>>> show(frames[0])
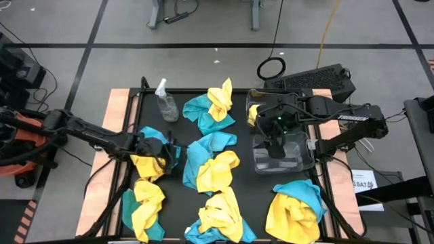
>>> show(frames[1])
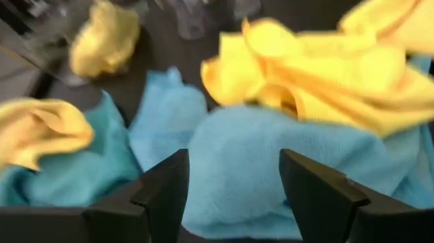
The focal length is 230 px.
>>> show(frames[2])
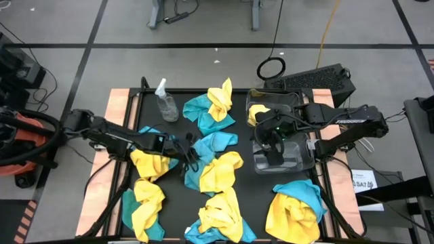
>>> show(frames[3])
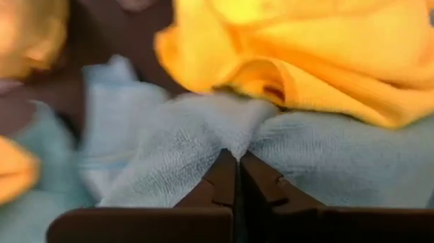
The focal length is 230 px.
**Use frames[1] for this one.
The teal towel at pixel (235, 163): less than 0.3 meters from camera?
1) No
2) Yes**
2) Yes

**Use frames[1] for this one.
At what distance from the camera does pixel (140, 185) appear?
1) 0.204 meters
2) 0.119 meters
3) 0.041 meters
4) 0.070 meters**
4) 0.070 meters

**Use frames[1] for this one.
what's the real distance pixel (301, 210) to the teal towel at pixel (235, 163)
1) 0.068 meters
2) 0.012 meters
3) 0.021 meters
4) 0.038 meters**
1) 0.068 meters

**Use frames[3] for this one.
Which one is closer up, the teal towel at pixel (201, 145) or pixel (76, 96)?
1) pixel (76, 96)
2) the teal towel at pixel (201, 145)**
2) the teal towel at pixel (201, 145)

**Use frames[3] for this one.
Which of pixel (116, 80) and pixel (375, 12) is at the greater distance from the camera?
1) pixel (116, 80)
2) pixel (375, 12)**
1) pixel (116, 80)

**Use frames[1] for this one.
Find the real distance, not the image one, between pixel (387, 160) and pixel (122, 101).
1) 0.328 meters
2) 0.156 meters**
1) 0.328 meters

